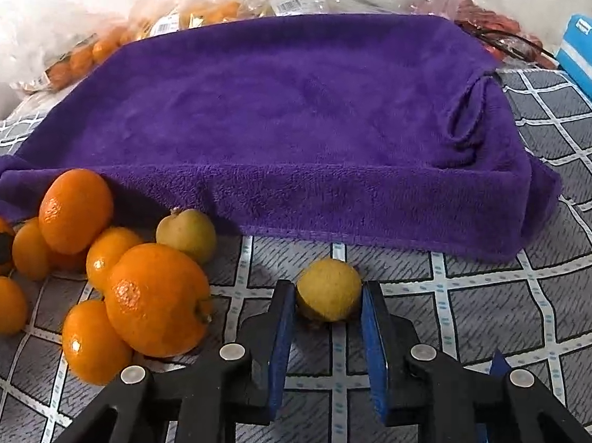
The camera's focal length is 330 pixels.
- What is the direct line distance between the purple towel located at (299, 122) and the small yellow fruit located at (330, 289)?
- 12.0 cm
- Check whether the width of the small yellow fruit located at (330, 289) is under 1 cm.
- nope
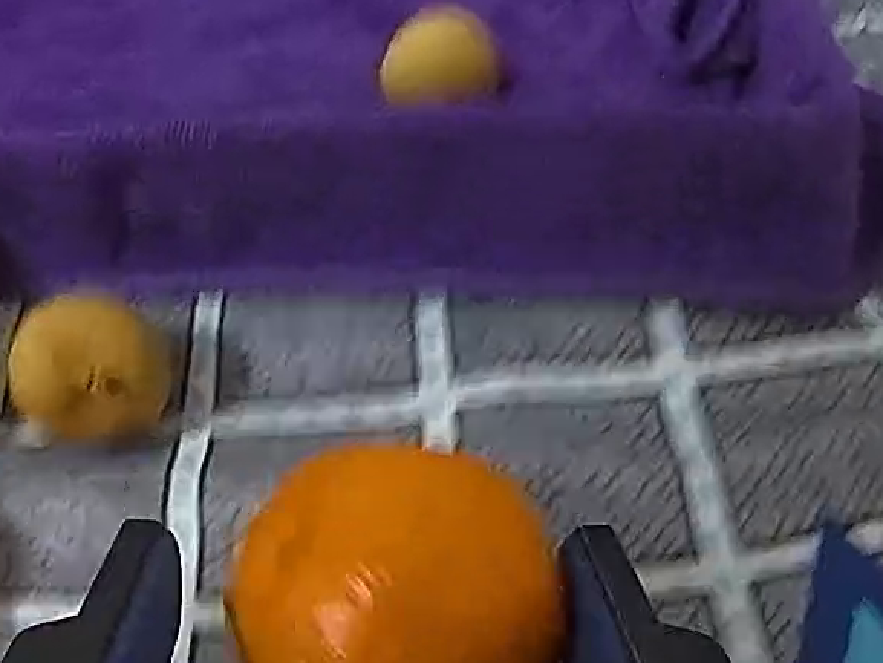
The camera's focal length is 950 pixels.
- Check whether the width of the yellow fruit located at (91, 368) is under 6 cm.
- yep
